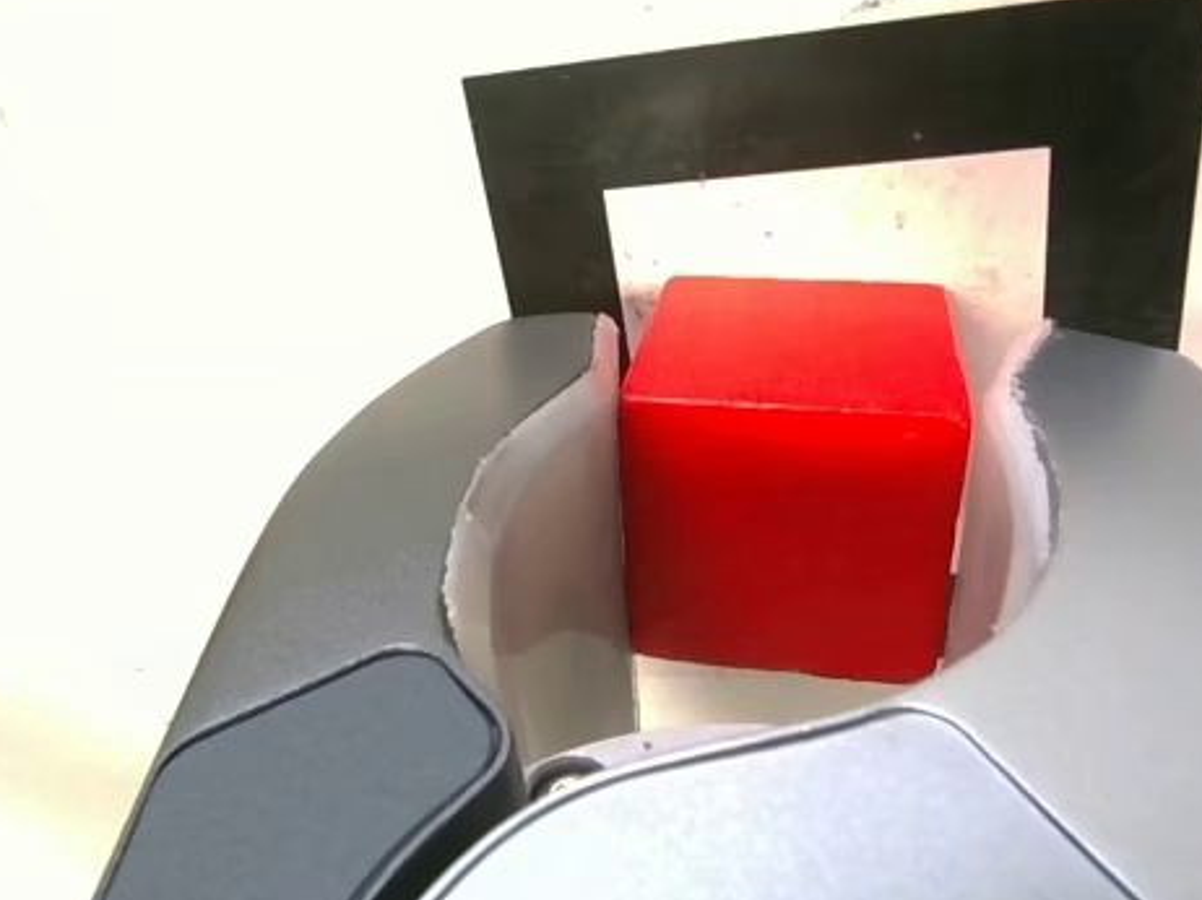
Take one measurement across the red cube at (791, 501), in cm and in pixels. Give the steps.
Real size ≈ 5.4 cm
Edges: (785, 668), (800, 281)
Size in pixels = sqrt((800 - 785)^2 + (668 - 281)^2) = 387 px
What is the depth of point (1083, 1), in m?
0.125
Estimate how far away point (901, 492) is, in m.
0.112
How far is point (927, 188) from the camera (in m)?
0.140
